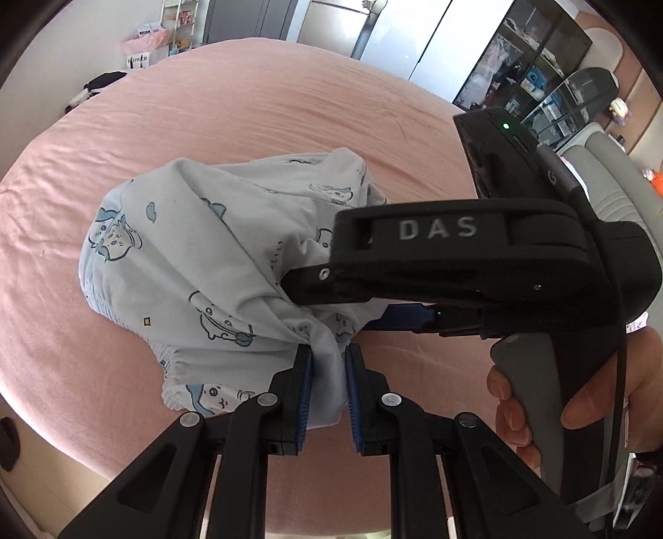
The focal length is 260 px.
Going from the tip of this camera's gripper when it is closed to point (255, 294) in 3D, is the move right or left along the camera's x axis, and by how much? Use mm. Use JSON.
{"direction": "left", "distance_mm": 31}

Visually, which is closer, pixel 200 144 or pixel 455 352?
pixel 455 352

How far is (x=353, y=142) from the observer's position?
0.31 meters

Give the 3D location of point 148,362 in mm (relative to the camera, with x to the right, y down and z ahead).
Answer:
(-108, 47, 121)

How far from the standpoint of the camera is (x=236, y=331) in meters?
0.12

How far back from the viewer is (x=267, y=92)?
0.34 m

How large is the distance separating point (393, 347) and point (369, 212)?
0.14 m

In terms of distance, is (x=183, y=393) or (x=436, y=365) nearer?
(x=183, y=393)

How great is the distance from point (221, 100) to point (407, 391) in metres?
0.43

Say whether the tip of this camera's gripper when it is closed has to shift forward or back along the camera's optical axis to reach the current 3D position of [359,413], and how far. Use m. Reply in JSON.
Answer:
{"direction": "back", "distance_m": 0.056}

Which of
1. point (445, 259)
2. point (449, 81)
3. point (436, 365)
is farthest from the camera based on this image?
point (449, 81)

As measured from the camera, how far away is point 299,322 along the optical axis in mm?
110

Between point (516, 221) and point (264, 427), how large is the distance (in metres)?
0.09

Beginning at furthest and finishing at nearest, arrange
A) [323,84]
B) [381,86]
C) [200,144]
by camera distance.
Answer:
[381,86] → [323,84] → [200,144]

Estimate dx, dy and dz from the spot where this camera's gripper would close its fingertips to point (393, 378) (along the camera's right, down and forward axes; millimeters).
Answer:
(46, 30, 35)

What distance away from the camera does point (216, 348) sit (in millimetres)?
116

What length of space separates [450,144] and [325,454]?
594 millimetres

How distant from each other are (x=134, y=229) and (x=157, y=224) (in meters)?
0.02

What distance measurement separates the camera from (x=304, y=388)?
3.46 inches

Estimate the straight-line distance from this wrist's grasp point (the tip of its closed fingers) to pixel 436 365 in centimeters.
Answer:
10.2

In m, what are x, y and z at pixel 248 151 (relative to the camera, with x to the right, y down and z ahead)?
(-0.086, -0.143, 0.240)

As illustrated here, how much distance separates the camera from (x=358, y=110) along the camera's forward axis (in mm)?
395

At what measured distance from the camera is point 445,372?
18.0 centimetres

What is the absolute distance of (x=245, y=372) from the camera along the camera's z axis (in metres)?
0.12

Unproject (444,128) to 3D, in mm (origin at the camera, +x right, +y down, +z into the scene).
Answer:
(300, -405, 525)

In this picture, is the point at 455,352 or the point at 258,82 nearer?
the point at 455,352

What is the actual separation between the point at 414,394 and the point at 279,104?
416mm
